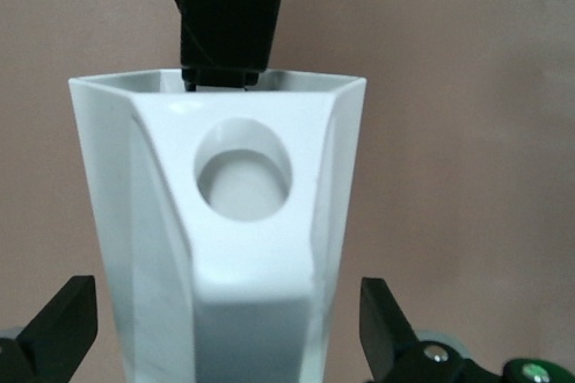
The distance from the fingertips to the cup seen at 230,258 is 5.7 cm.
